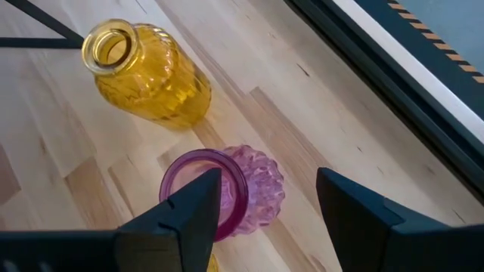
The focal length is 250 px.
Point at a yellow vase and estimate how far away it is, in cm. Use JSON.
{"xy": [152, 82], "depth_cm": 14.9}
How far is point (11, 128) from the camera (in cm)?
25.3
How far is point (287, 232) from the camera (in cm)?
19.3
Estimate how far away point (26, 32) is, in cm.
27.0
